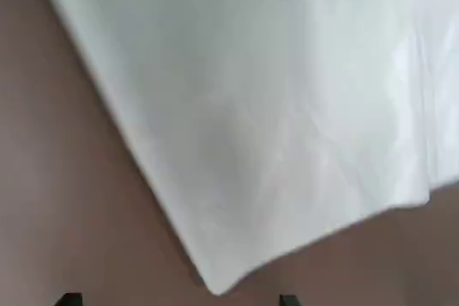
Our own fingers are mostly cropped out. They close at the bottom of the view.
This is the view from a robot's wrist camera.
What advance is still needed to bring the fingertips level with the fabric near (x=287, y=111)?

23.7 cm

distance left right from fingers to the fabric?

10.3 cm right

